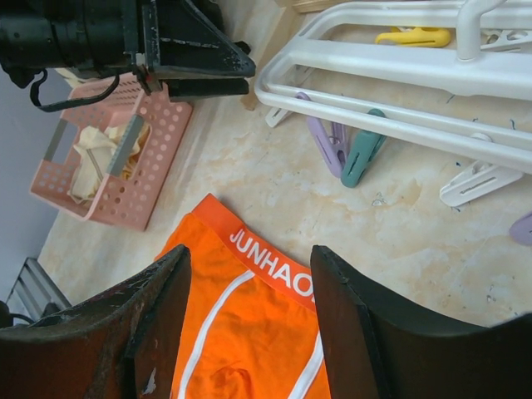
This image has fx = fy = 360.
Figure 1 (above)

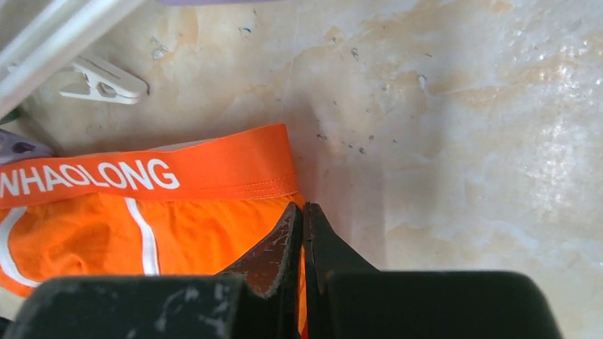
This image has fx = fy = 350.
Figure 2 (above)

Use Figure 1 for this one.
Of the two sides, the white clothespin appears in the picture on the right.
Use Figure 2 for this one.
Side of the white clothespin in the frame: left.
